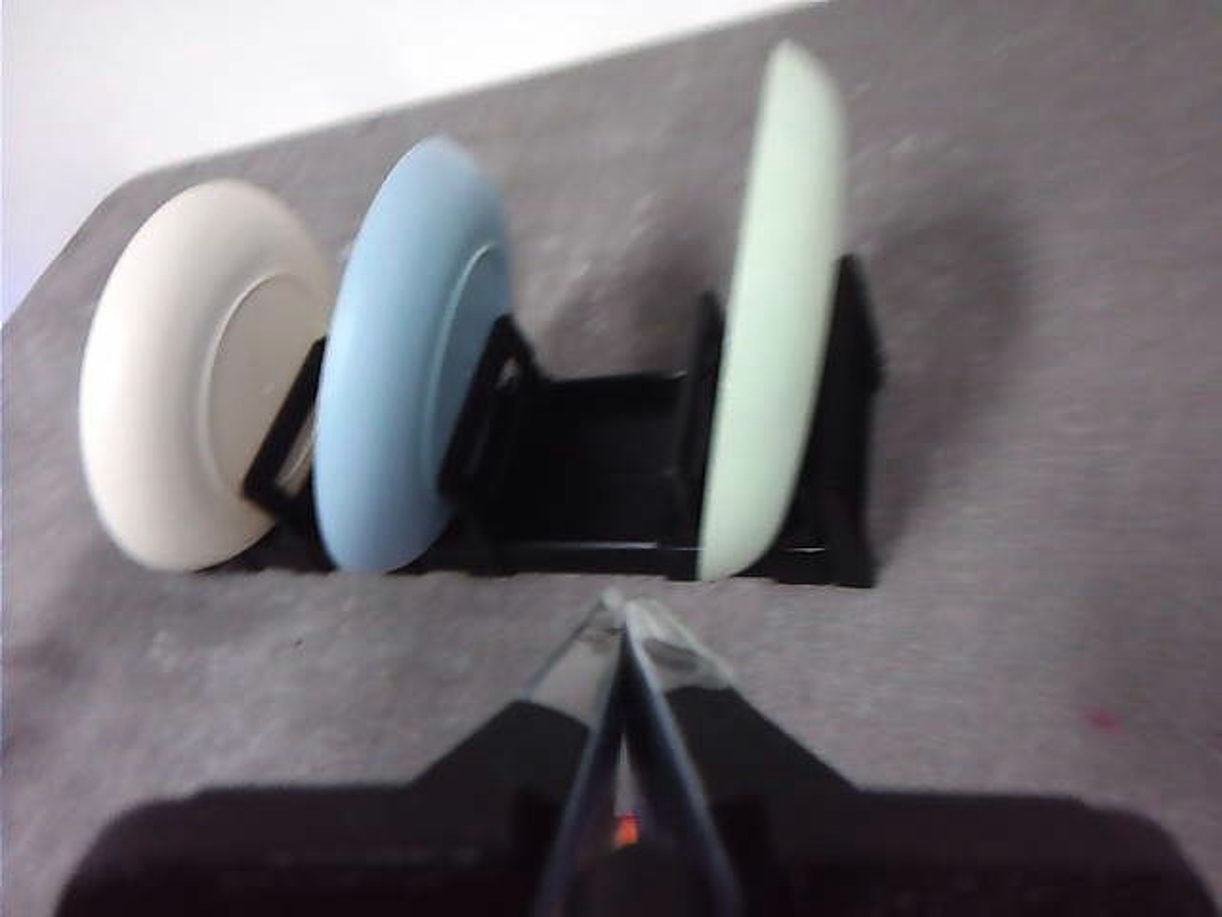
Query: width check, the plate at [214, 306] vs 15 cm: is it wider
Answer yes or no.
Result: no
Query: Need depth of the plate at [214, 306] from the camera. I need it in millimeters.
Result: The depth of the plate at [214, 306] is 411 mm.
